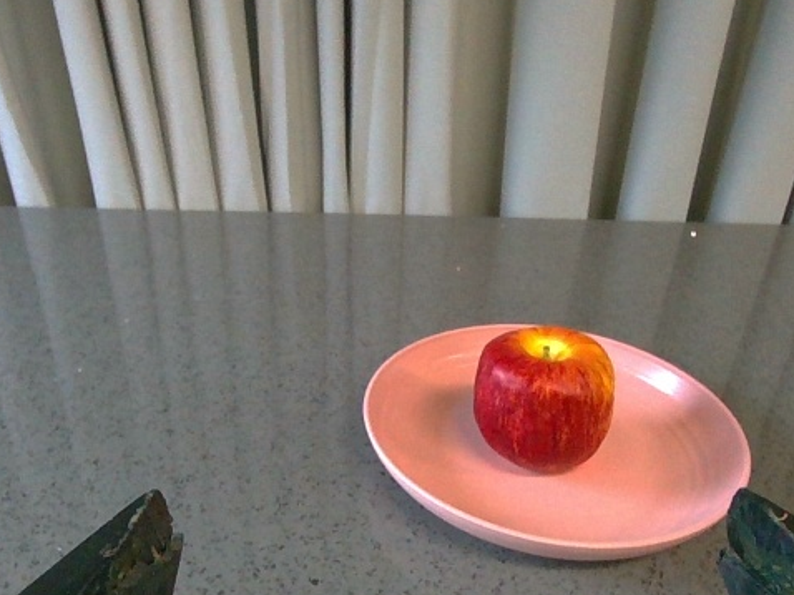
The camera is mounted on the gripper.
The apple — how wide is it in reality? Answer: 2.6 inches
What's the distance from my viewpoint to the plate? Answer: 12.9 inches
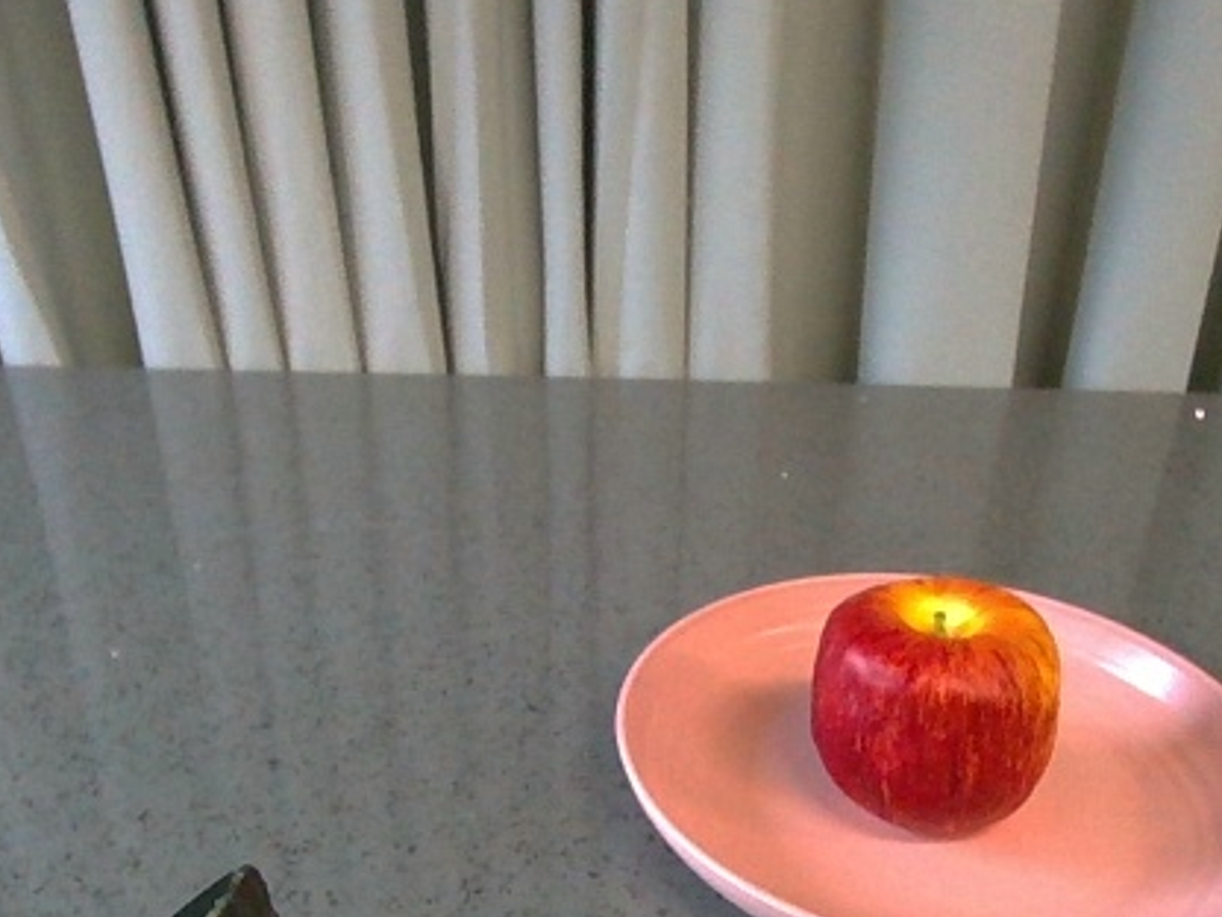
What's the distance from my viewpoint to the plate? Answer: 13.1 inches
